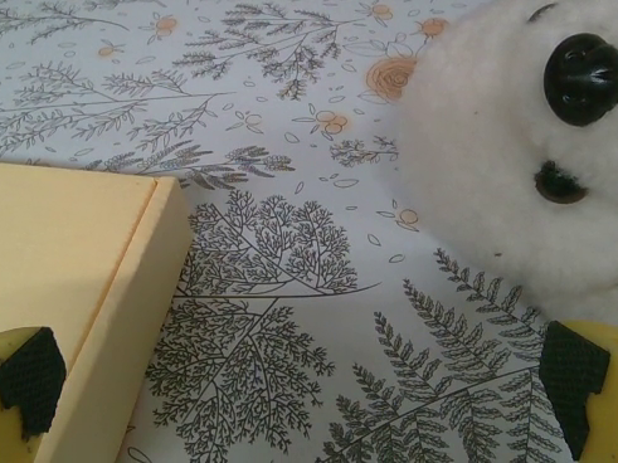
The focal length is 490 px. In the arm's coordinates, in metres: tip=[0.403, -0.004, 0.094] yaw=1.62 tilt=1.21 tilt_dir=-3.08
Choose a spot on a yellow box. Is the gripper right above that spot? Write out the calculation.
Yellow box: pixel (4, 248)
Where the gripper would land: (314, 456)
Gap right in the image ~ -0.098 m
Gap up in the image ~ 0.051 m
Image right, in the arm's axes = (cos(yaw), sin(yaw)) = (cos(1.62), sin(1.62)) = (-0.049, 0.999)
Image up, in the arm's axes = (-sin(yaw), cos(yaw)) = (-0.999, -0.049)
Move = gap right * image right + gap up * image up = -0.098 * (-0.049, 0.999) + 0.051 * (-0.999, -0.049) = (-0.046, -0.100) m
New position = tip + move = (0.403, -0.004) + (-0.046, -0.100) = (0.357, -0.104) m
Distance to move = sqrt((-0.046)**2 + (-0.100)**2) = 0.110 m
Lined up (within 0.02 m)? 0.110 >= 0.02, so no
